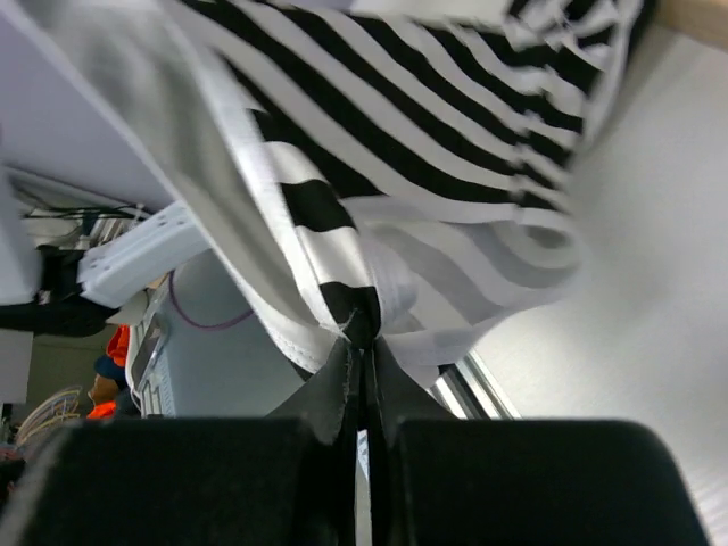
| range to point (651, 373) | 29.0 cm |
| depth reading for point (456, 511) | 3.6 cm |
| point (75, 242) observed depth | 75.7 cm |
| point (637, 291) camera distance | 30.7 cm |
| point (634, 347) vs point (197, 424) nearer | point (197, 424) |
